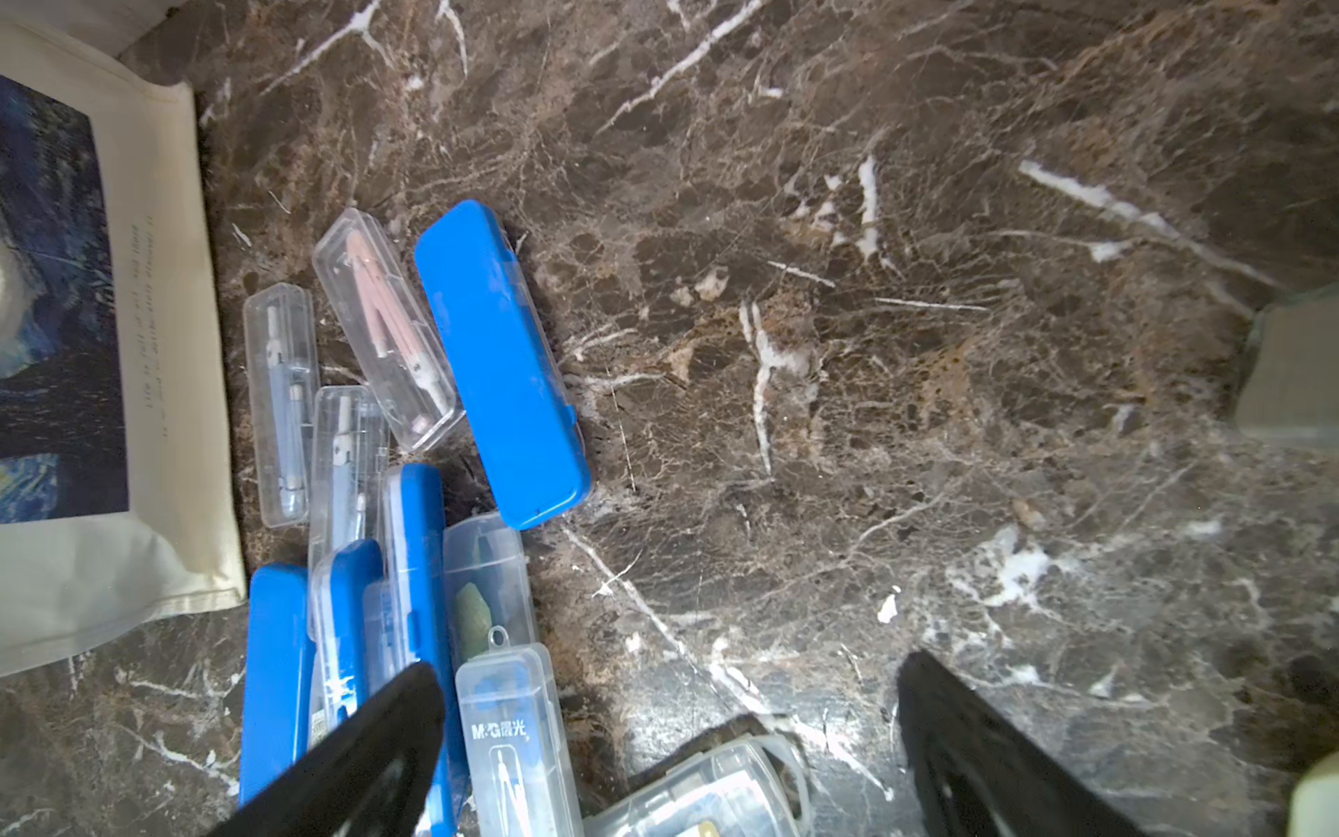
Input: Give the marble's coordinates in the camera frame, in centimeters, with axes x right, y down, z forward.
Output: (9.7, -6.5, 18.7)
